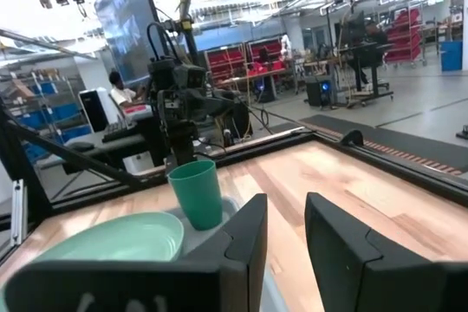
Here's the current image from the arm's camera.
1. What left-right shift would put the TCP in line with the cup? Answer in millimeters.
115 mm to the left
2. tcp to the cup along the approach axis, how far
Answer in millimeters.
~305 mm
